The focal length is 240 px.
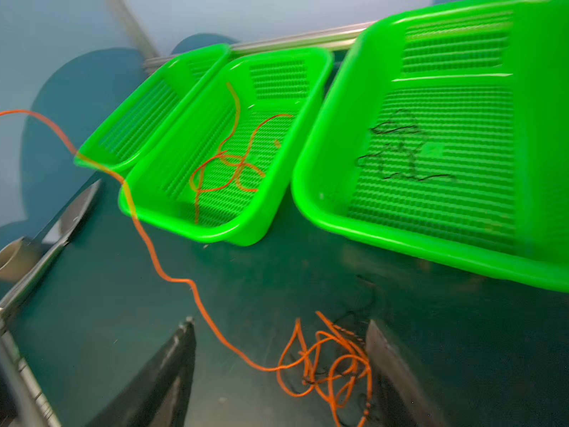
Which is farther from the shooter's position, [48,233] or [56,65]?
[56,65]

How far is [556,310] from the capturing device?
22.9 cm

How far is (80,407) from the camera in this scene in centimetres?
31.4

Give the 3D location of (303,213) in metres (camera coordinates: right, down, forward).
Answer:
(0.019, -0.001, 0.246)

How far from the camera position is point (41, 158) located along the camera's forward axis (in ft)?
1.941

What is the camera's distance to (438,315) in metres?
0.252

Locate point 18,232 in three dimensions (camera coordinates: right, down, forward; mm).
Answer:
(-684, 45, 585)

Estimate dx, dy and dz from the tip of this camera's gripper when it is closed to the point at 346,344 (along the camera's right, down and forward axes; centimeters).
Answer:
(6.8, 8.2, 16.3)

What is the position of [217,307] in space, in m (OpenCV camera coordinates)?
(-0.092, 0.118, 0.327)

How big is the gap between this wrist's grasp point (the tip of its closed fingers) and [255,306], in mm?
226

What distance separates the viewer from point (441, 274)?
27.0 cm

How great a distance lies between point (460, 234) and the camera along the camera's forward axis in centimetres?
28.1

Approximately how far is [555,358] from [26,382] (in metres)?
0.642

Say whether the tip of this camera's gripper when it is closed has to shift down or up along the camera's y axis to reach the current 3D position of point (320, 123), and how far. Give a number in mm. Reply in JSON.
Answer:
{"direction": "up", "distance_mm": 154}

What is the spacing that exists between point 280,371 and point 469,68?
48.8 centimetres

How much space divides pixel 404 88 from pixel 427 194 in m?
0.219

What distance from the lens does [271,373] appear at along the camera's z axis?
26.9cm

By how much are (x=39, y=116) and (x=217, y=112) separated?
0.482 metres

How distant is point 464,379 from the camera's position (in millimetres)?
224

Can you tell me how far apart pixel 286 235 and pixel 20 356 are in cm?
47.9

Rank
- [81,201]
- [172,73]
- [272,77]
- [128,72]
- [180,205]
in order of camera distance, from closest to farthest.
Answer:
[180,205]
[272,77]
[81,201]
[172,73]
[128,72]

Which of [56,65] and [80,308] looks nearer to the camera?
[80,308]

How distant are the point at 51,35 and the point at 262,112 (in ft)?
1.899

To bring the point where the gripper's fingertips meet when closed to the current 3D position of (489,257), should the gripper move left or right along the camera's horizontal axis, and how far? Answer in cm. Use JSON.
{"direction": "right", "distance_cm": 15.0}

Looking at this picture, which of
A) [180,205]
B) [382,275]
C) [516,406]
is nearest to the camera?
[516,406]

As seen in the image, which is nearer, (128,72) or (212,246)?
(212,246)

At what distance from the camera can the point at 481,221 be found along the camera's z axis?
0.923 feet
